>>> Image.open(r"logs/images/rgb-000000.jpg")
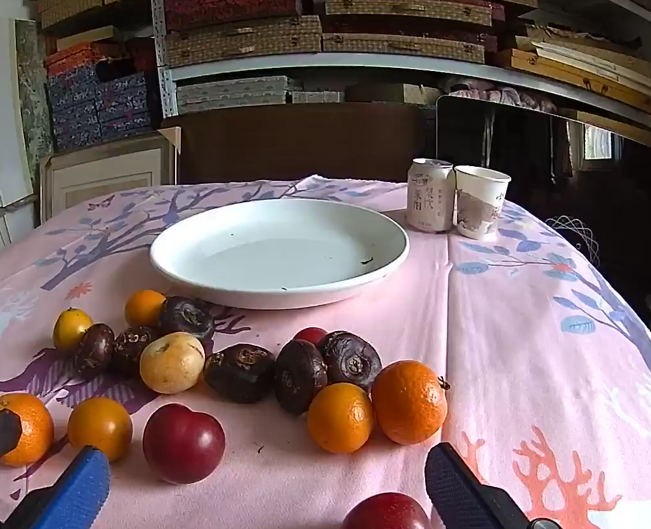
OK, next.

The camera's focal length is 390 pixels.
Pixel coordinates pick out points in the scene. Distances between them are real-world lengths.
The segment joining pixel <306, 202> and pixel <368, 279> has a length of 229 millimeters.
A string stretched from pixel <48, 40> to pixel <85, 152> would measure 654 millimeters.
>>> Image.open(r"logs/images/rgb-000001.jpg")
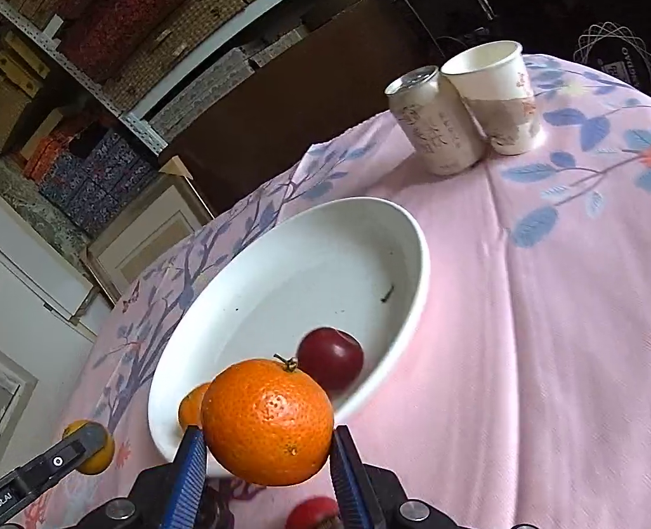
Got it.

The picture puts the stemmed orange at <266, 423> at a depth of 103 millimeters.
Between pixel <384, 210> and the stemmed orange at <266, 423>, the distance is 227 millimeters.
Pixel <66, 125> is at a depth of 1344 millimeters.
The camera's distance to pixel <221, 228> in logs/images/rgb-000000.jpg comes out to 468 millimeters.
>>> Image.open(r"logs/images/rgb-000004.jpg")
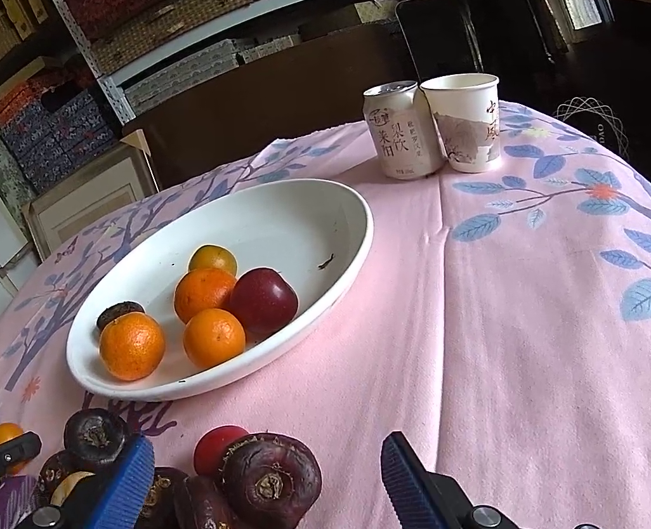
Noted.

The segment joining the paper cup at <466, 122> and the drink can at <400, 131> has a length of 63 millimeters.
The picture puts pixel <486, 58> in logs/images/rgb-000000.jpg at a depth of 1122 millimeters.
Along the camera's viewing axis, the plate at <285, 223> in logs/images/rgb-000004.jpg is 354 millimeters out.
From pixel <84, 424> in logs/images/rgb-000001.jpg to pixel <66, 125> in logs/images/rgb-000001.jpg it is 1658 millimeters.
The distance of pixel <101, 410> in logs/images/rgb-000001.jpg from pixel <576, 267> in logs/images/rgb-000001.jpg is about 528 millimeters.
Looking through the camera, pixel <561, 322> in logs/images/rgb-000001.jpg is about 176 millimeters away.
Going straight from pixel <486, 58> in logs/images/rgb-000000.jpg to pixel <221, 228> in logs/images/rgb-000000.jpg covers 1160 millimeters.
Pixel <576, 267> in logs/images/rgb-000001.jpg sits 190 millimeters from the camera.
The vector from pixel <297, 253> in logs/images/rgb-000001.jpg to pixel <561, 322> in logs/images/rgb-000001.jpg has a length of 250 millimeters.
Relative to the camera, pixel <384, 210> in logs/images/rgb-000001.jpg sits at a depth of 303 millimeters.
